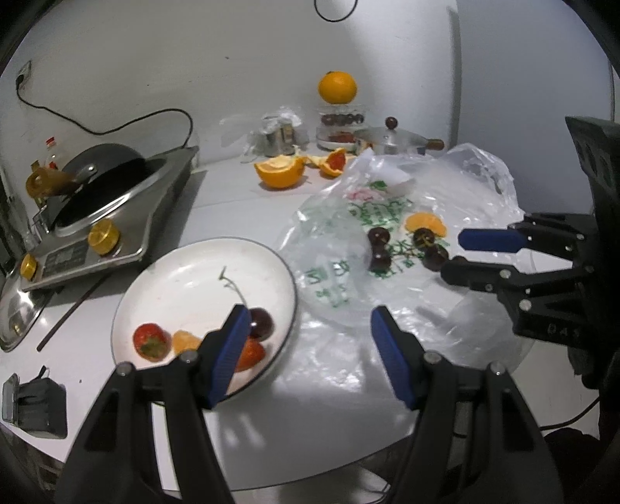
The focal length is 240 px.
What's the depth to the plastic bag at (387, 240)? [cm] Number only.
Answer: 26.3
From the camera, how far is the orange segment at (424, 224)? [cm] Number only.
Answer: 28.6
From the camera, how far is the point at (391, 320)? [cm] Number only.
Answer: 9.7
closer one? the point at (503, 259) / the point at (188, 66)
Answer: point at (503, 259)
What's the camera depth reading for the point at (295, 366)? [cm] Number only.
Answer: 16.8
closer one? the white plate at (186, 279) / the point at (148, 335)
Answer: point at (148, 335)
Give me the range from the camera to the point at (425, 272). [cm] Number only.
Answer: 23.5
Find the depth of the point at (382, 401). [cm] Number only.
Answer: 13.8
